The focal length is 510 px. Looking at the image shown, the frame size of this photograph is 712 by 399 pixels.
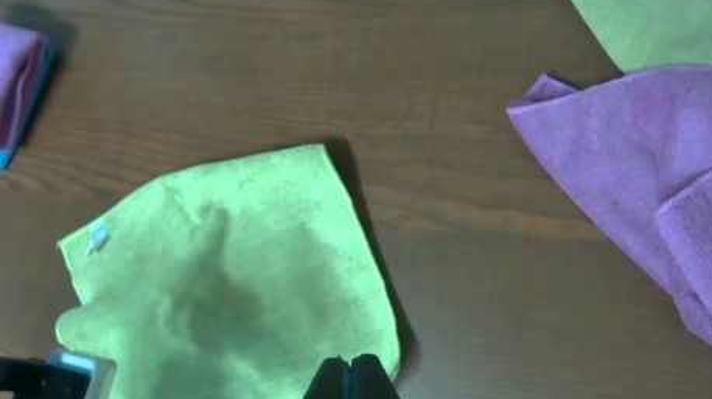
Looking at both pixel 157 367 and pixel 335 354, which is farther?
pixel 157 367

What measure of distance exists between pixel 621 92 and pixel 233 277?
343 mm

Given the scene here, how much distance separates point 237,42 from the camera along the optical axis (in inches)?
20.06

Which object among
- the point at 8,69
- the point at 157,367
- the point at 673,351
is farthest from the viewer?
the point at 8,69

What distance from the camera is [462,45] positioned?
43.1 cm

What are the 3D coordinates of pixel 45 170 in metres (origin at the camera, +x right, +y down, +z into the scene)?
(-0.351, -0.034, 0.560)

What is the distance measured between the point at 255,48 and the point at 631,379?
16.71 inches

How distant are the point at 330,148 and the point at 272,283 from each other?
129mm

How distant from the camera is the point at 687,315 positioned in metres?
0.32

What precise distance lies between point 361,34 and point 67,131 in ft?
1.16

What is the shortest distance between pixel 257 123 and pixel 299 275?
6.01 inches

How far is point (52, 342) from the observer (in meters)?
0.51

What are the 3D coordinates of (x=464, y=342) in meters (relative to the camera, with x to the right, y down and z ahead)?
(0.081, 0.107, 0.379)

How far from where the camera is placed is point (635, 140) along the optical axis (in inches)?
13.73

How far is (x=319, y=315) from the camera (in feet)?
1.38

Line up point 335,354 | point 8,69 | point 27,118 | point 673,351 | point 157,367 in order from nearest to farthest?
point 673,351 < point 335,354 < point 157,367 < point 8,69 < point 27,118

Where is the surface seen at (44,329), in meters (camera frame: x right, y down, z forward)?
(-0.325, 0.136, 0.512)

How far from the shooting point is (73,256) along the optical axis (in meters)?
0.52

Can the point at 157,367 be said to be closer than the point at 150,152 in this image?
Yes

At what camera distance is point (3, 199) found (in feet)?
1.88

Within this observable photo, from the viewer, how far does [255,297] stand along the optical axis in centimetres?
44.1

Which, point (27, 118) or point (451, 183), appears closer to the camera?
point (451, 183)

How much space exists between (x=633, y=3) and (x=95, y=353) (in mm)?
551
